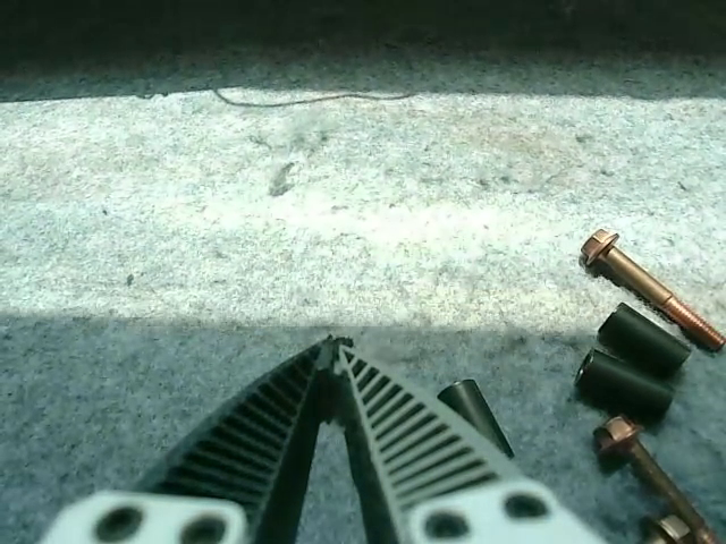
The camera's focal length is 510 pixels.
The camera is separated from the spot at (633, 252) by 27 centimeters.
Looking at the spot at (106, 95) and the spot at (583, 195), the camera sits closer to the spot at (583, 195).
The depth of the spot at (2, 321) is 25 centimeters.
The direct distance between the spot at (2, 321) and the spot at (649, 58) works out to 43 centimeters.
By my estimate, the spot at (525, 201) is 29 centimeters from the camera.
Of the two, the spot at (649, 58) and the spot at (77, 265), the farther is the spot at (649, 58).
The 3D distance between the spot at (77, 265) and the spot at (583, 195) comes to 28 centimeters.
